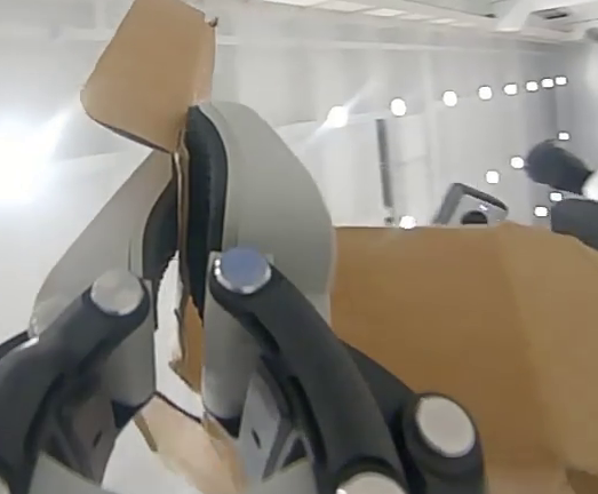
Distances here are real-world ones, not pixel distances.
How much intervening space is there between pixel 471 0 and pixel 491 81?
3.614 feet

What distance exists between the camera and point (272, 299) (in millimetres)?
86

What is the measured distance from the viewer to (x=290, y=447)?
80mm

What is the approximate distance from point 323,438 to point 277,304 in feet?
0.066

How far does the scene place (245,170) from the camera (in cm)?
10.4

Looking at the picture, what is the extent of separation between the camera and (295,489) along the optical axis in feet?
0.225

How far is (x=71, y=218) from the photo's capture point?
3.741m

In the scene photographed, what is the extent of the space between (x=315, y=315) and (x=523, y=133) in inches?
328.97

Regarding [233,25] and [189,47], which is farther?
[233,25]

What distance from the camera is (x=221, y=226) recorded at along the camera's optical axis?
4.09 inches

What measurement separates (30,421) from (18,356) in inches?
0.41

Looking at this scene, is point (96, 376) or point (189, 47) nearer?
point (96, 376)

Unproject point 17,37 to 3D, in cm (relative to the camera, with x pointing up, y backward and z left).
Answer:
(139.4, -327.7, 183.6)

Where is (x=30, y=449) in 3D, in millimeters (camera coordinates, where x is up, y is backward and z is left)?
(-25, -65, 31)

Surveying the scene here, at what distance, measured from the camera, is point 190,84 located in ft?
0.393

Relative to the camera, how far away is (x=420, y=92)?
23.060 ft
